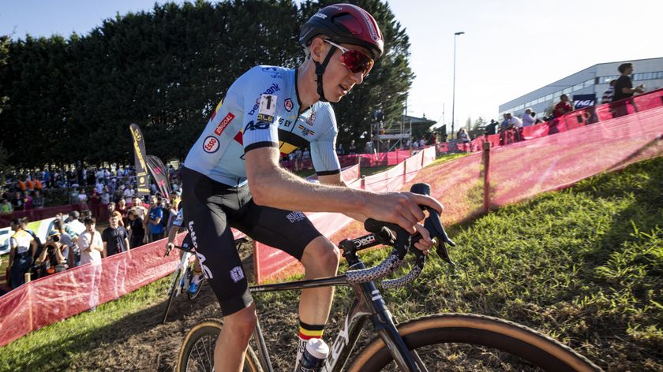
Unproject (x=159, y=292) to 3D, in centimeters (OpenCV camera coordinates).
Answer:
(-385, 239, 825)

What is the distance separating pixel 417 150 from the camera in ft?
100

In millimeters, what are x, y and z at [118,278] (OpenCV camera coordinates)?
(-4965, 2165, 8625)

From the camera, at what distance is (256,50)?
34781 millimetres

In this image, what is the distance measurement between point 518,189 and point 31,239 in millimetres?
11635

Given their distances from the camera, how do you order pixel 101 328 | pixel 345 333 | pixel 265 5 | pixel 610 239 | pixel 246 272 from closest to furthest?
pixel 345 333
pixel 610 239
pixel 101 328
pixel 246 272
pixel 265 5

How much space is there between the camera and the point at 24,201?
74.4ft

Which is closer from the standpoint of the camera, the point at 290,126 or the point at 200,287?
the point at 290,126

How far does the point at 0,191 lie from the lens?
1928 cm

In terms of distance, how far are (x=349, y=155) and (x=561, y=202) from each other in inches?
1098

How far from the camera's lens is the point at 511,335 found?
1321 mm

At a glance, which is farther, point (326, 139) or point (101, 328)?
point (101, 328)

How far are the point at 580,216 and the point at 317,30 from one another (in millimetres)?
4459

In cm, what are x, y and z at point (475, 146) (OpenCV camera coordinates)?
(990, -274, 2541)

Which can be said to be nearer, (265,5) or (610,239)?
(610,239)

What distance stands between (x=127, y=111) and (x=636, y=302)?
131ft

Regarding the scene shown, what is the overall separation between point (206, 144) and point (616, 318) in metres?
3.29

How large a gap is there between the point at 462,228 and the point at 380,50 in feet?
14.6

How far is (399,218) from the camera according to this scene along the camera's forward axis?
1.36 meters

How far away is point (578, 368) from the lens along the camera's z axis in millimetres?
1219

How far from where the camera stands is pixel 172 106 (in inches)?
1394

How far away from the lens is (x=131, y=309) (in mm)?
7277

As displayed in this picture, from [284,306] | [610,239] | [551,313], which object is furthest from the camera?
[284,306]
